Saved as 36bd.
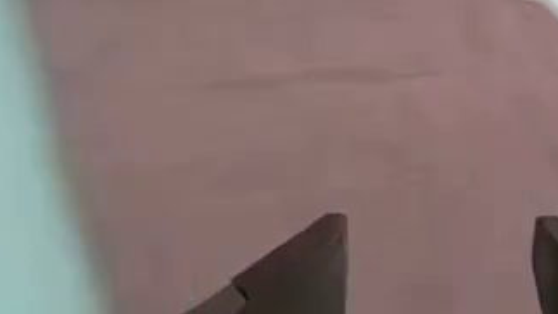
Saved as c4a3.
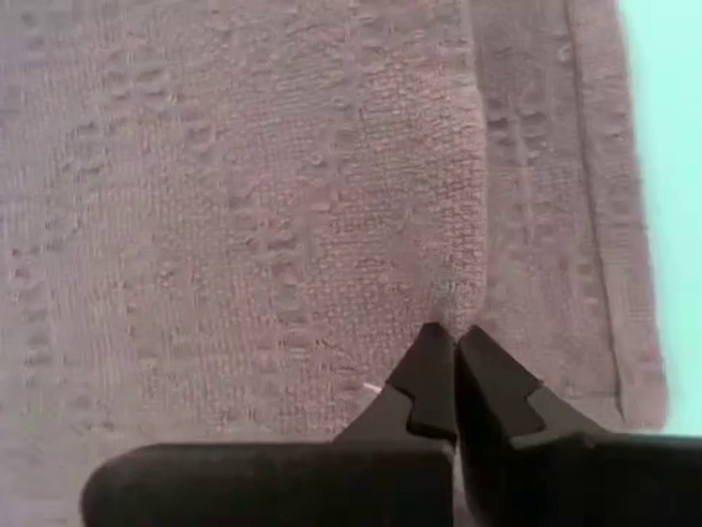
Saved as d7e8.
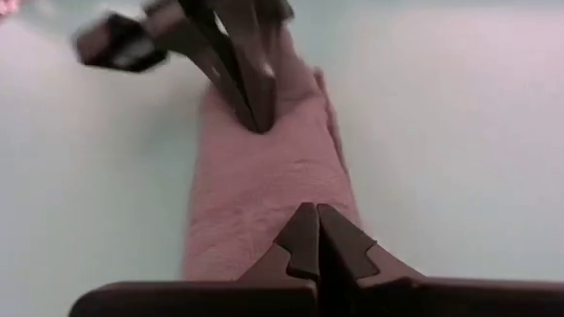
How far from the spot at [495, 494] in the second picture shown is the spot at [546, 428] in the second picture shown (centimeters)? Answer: roughly 1.4 centimeters
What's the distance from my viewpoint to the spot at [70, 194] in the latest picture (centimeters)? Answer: roughly 19.9 centimeters
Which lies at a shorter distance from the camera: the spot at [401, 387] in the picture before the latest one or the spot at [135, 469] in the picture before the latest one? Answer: the spot at [135, 469] in the picture before the latest one
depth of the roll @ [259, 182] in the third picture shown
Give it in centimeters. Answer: roughly 17.0 centimeters
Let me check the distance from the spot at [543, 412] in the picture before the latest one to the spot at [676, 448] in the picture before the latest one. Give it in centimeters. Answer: roughly 3.0 centimeters
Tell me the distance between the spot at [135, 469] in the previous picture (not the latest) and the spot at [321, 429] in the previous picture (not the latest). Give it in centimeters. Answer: roughly 10.3 centimeters
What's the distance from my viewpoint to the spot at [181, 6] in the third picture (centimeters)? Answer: roughly 17.9 centimeters
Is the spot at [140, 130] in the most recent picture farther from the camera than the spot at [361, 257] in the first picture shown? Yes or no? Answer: no
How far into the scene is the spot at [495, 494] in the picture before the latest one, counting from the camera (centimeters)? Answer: roughly 6.5 centimeters
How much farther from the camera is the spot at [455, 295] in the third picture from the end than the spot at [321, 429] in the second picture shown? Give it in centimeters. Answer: 14.4 centimeters
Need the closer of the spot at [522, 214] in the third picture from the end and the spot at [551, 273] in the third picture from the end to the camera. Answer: the spot at [551, 273] in the third picture from the end
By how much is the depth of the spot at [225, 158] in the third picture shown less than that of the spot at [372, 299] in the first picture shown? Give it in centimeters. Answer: 8.3 centimeters
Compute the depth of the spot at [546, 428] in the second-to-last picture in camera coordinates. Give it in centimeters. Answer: roughly 5.9 centimeters
